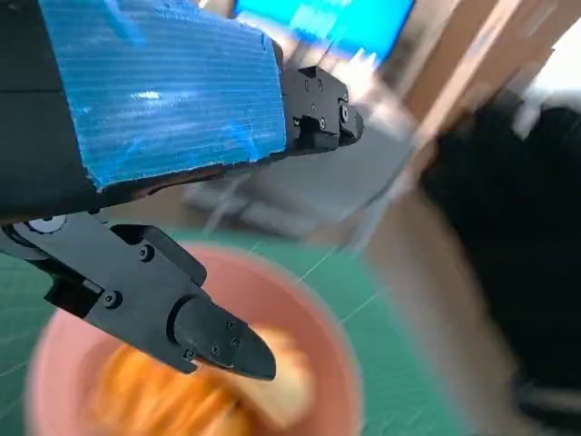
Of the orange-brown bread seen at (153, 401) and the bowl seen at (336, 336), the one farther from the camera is the bowl.
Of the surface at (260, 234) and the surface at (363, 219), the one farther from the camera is the surface at (260, 234).
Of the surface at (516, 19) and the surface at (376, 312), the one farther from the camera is the surface at (516, 19).
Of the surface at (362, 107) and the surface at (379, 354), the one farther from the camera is the surface at (362, 107).
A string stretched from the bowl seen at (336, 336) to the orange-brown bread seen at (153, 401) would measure 13.4 cm.
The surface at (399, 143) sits 87.8 cm from the camera.
